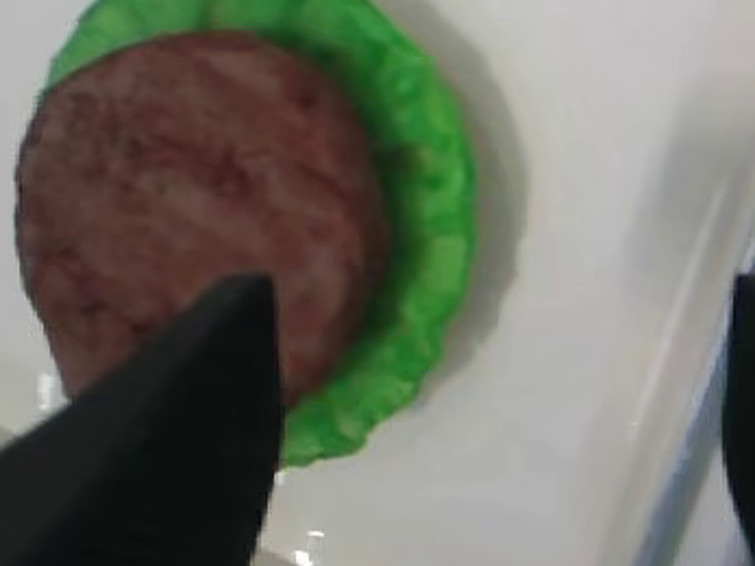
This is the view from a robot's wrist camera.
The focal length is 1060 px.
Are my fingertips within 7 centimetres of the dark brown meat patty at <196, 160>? No.
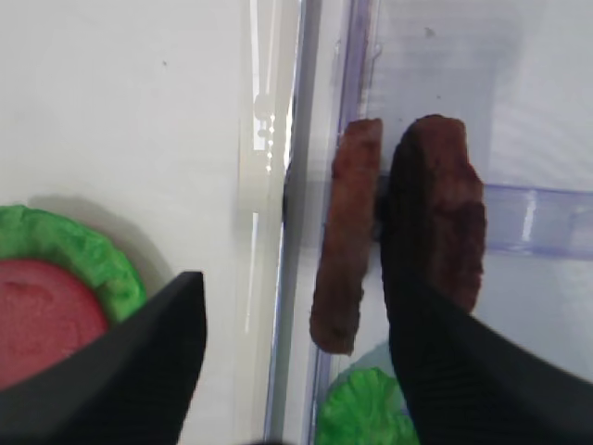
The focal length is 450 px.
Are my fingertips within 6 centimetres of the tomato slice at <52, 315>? No.
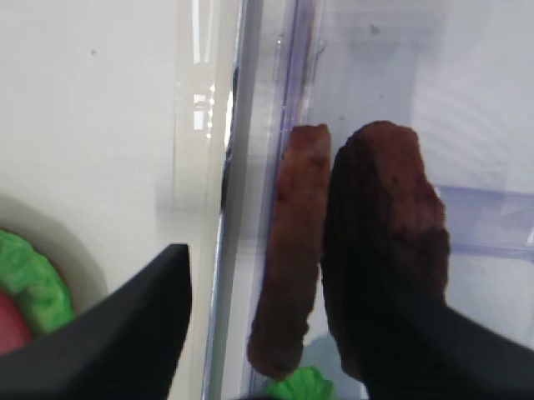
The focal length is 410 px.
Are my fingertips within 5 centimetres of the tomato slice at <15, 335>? No.
